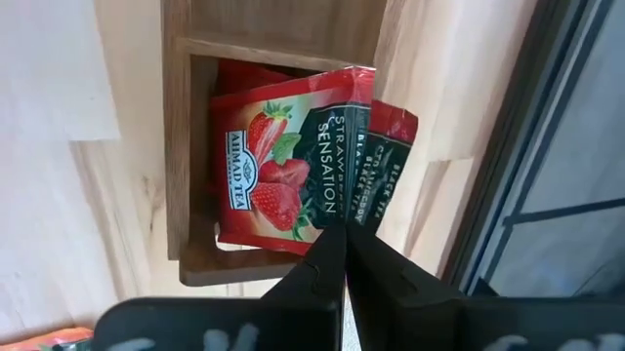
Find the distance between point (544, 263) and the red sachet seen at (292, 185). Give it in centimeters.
I get 256.1 cm.
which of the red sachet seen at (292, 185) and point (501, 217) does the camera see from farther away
Point (501, 217) is further.
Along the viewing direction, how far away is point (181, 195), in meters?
Roughly 0.115 m.
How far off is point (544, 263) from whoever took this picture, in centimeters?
Somewhere near 208.1 cm.
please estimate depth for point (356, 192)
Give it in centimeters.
About 11.1 cm.
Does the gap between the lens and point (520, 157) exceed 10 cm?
Yes.
